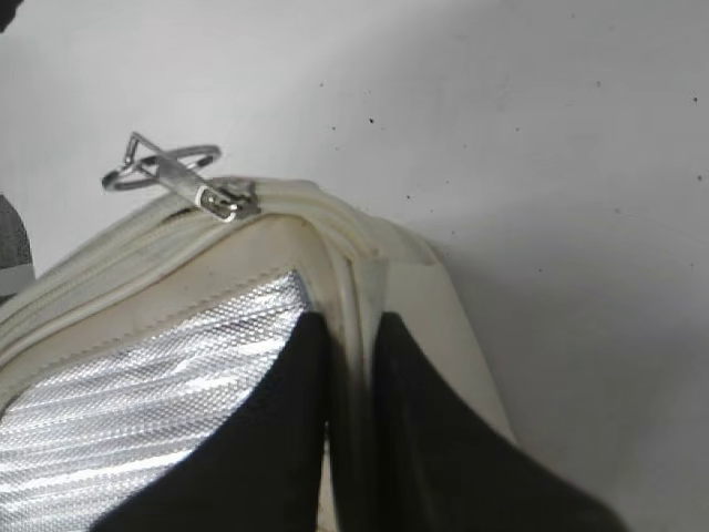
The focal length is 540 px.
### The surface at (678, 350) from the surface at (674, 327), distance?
0.8 cm

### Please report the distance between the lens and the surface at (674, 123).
20.2 cm

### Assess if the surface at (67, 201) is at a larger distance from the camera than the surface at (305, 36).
yes

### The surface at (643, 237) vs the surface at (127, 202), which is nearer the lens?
the surface at (643, 237)

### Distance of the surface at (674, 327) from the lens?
20.0 cm

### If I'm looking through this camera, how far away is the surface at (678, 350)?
19.9 cm

